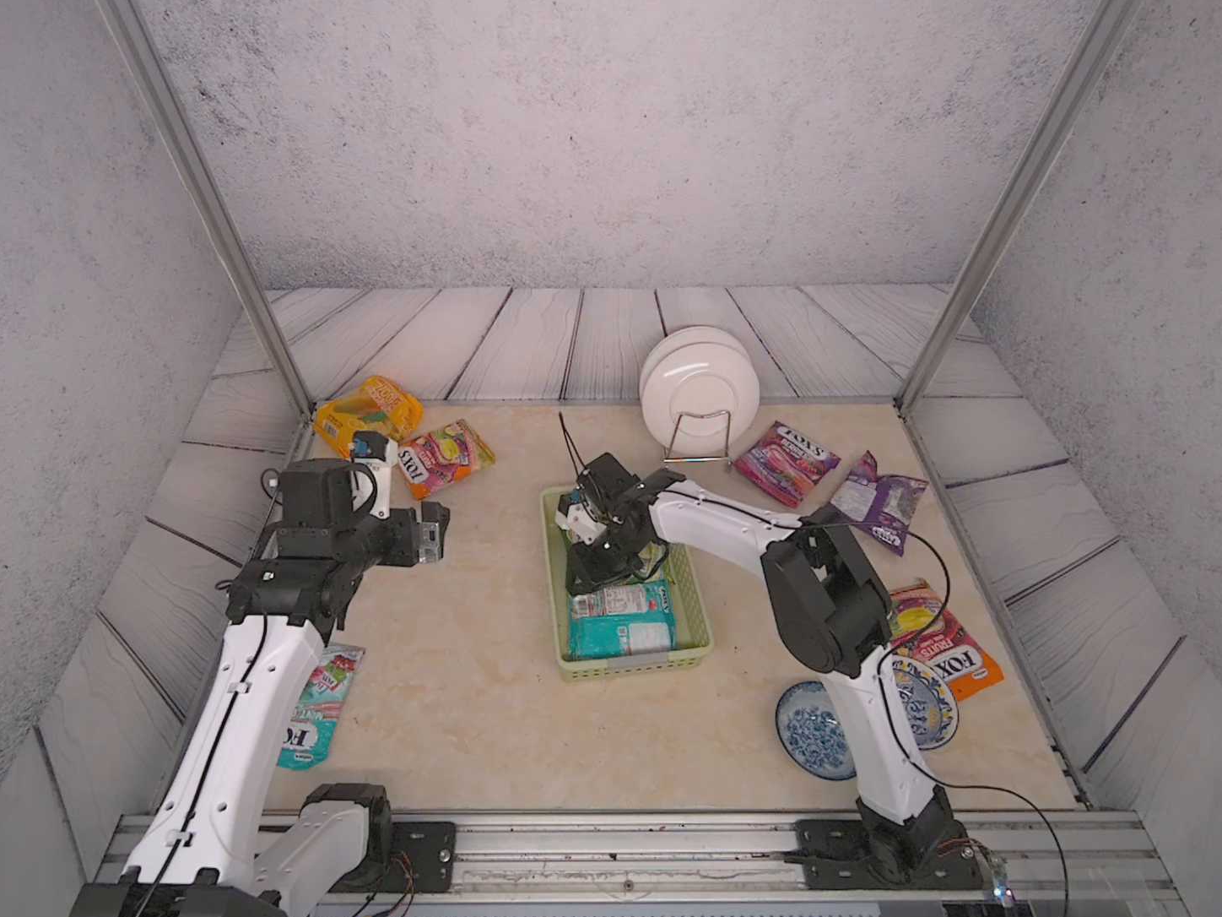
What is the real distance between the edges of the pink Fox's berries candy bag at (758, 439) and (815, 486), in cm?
12.6
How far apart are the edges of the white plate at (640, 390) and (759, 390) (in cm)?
19.9
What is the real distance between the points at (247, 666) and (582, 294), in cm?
78.8
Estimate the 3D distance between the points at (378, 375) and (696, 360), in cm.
59.5
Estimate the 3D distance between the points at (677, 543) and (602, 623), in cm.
25.5
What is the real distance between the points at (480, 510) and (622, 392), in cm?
37.4
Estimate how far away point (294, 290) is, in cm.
108.1
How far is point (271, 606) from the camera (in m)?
0.51
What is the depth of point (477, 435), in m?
1.18
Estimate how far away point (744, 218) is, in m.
0.98
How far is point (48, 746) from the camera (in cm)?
66.3
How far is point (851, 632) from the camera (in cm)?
58.8
